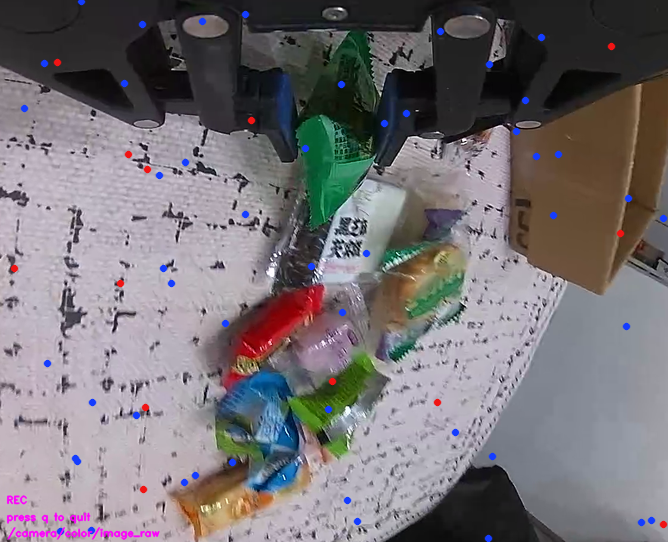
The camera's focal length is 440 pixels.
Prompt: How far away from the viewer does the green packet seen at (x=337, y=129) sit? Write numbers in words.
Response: Twelve centimetres

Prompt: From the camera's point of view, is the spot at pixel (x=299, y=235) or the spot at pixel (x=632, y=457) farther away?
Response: The spot at pixel (x=632, y=457)

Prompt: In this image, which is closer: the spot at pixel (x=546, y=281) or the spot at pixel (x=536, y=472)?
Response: The spot at pixel (x=546, y=281)

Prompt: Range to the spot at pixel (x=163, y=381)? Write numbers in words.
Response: Twenty centimetres

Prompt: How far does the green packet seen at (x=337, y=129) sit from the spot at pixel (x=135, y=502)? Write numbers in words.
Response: Twenty-three centimetres

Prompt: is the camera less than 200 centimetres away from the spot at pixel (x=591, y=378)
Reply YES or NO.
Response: YES

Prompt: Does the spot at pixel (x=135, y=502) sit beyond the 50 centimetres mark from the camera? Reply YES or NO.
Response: NO

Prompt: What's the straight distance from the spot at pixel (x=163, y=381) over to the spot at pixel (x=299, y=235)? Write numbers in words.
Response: Nine centimetres

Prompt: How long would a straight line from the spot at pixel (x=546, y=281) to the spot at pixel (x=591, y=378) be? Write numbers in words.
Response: One hundred four centimetres

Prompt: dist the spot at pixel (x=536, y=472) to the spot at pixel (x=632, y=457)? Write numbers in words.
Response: Thirty-six centimetres

